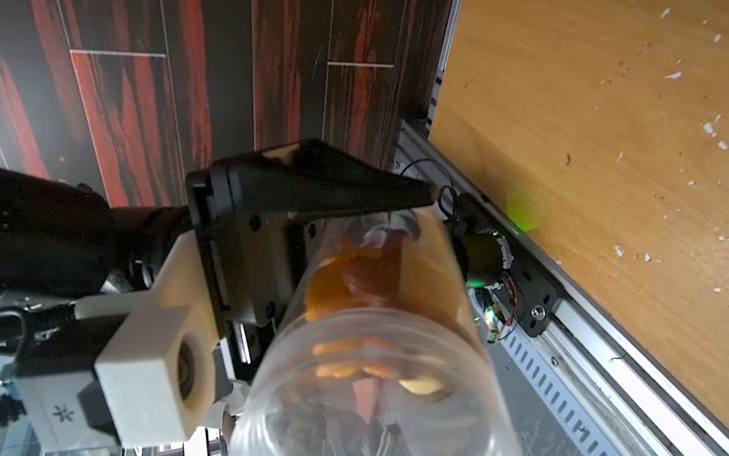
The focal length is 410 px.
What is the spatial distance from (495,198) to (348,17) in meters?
0.321

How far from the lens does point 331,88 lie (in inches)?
25.95

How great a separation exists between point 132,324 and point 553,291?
0.415 metres

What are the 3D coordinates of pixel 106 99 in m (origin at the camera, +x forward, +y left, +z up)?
(0.555, 0.353, 0.162)

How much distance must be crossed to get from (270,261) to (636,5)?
0.366m

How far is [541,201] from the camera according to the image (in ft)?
1.518

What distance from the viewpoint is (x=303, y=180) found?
165mm

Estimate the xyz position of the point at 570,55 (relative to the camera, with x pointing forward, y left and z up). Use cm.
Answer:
(42.3, -19.6, 15.2)

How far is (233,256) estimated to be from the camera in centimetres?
16.9

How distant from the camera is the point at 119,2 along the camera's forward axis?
0.511 metres

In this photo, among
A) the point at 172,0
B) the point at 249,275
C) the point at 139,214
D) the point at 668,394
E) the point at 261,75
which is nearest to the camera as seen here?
the point at 249,275

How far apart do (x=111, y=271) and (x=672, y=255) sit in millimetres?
397

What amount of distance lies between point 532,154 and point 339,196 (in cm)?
36.9

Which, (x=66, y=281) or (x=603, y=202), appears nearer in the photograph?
(x=66, y=281)

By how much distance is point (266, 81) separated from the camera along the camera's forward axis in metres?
0.618

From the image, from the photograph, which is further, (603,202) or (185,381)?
(603,202)

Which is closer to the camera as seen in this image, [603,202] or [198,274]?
[198,274]

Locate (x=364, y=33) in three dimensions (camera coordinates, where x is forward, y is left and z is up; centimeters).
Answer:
(63.5, 0.2, 26.5)

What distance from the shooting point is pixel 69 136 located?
559 mm

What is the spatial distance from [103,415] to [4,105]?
0.598 m

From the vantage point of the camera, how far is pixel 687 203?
0.331 meters

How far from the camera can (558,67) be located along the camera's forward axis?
1.433 ft

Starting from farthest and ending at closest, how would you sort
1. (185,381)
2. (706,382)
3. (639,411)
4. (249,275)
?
(639,411)
(706,382)
(249,275)
(185,381)
